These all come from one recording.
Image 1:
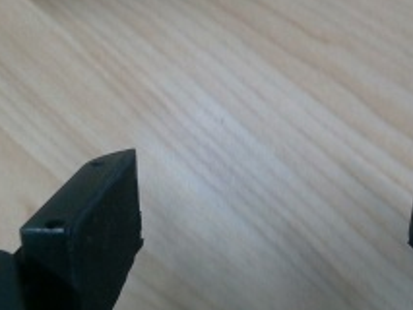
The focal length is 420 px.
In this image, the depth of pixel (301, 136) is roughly 148 millimeters.
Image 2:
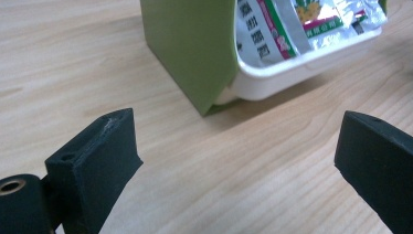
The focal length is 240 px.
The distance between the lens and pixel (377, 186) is 69 millimeters.
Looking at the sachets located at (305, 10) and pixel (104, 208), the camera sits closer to pixel (104, 208).
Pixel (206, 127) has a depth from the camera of 181 millimeters.
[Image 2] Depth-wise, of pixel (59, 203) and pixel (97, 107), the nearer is pixel (59, 203).
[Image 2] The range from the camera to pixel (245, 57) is 150 millimeters.
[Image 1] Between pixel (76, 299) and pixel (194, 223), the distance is 63 millimeters.
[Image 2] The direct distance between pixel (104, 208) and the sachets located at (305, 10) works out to 159 millimeters.
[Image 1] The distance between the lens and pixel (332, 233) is 128 millimeters.
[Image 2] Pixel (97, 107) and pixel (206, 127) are 85 millimeters apart.
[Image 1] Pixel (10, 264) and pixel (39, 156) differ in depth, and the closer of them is pixel (10, 264).
